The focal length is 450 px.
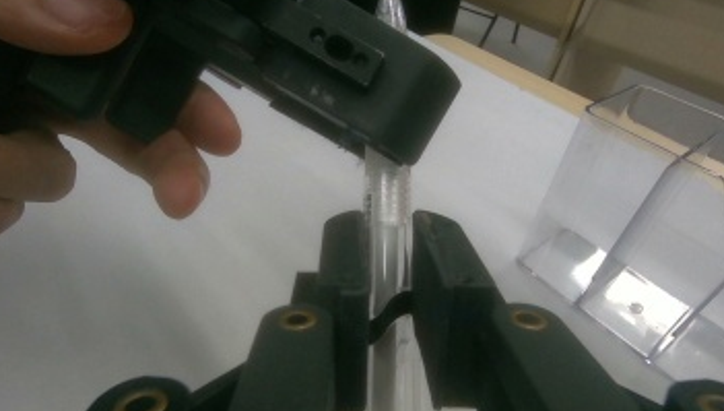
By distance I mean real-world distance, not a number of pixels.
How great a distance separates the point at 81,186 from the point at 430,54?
0.269m

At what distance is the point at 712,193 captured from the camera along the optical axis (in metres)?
0.178

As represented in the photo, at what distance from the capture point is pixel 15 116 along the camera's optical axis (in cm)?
13.0

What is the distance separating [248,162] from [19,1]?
0.226m

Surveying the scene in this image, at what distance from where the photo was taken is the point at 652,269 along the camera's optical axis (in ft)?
0.680

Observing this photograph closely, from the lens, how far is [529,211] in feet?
1.025

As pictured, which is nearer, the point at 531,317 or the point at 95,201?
the point at 531,317

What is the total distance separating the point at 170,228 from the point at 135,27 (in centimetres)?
17.0

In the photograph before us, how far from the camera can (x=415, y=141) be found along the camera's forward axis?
0.334ft

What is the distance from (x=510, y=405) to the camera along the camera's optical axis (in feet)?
0.194

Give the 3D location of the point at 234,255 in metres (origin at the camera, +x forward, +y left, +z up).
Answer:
(0.252, 0.073, -0.028)

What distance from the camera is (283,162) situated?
326 mm

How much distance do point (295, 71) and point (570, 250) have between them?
195 mm

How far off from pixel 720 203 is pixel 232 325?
0.216 metres

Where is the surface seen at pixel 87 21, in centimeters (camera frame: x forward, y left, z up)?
(10.2, 6.3, 4.2)

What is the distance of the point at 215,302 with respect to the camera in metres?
0.226

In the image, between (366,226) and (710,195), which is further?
(710,195)

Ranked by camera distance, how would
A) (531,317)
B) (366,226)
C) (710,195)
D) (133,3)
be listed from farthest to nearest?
(710,195), (133,3), (366,226), (531,317)

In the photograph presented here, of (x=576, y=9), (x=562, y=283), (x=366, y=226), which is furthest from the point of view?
(x=576, y=9)

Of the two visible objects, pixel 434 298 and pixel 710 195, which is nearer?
pixel 434 298

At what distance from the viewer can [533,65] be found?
88.93 inches

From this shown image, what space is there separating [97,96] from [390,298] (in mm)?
91

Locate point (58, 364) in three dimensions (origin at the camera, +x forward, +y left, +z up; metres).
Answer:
(0.191, 0.135, -0.070)
